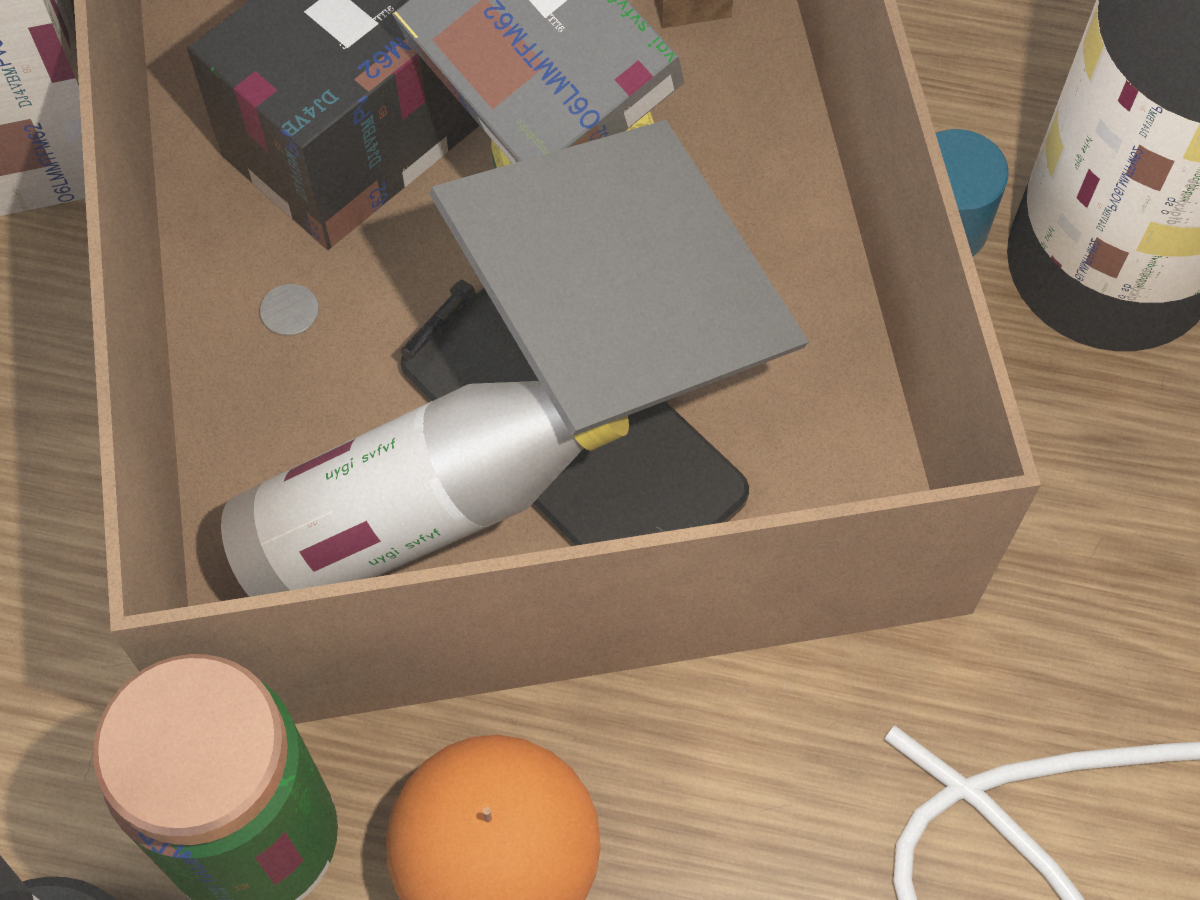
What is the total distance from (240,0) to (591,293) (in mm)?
287

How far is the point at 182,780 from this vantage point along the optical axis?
1.803 feet

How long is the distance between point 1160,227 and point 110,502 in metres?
0.38

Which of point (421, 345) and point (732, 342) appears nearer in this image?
point (732, 342)

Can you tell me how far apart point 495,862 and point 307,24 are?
339 mm

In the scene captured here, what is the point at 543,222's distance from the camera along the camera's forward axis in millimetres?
644

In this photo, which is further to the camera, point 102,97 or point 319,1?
point 319,1

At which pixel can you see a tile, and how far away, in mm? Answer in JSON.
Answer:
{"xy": [617, 273], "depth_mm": 645}

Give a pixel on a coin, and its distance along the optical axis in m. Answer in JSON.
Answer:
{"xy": [289, 310], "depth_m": 0.753}

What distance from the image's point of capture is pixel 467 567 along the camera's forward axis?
22.87 inches

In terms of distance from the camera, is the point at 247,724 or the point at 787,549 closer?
the point at 247,724

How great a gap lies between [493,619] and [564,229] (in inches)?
5.51

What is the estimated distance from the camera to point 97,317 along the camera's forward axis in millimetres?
620

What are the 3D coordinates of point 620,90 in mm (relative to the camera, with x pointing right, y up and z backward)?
(8, 133, -677)

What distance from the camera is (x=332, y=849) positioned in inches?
25.68

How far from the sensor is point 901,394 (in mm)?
739

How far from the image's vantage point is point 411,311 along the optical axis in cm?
75.5

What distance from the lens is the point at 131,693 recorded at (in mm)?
561

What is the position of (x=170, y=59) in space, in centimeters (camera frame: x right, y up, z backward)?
(-19.0, 17.3, -81.0)
